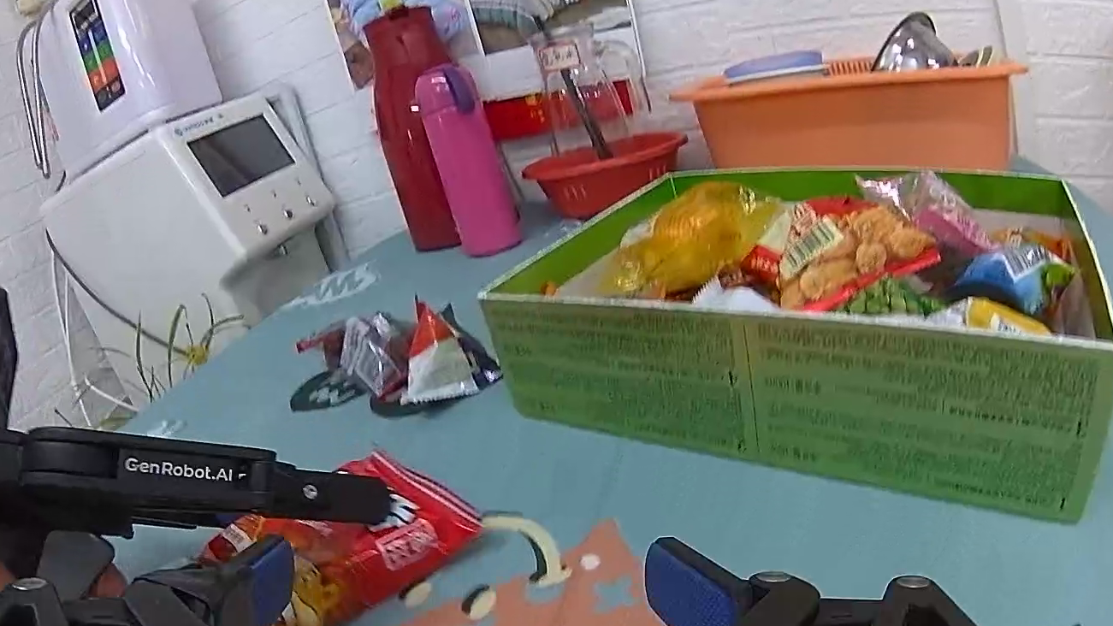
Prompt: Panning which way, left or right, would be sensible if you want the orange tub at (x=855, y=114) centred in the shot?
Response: right

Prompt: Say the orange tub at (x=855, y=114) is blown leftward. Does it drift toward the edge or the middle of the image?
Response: the middle

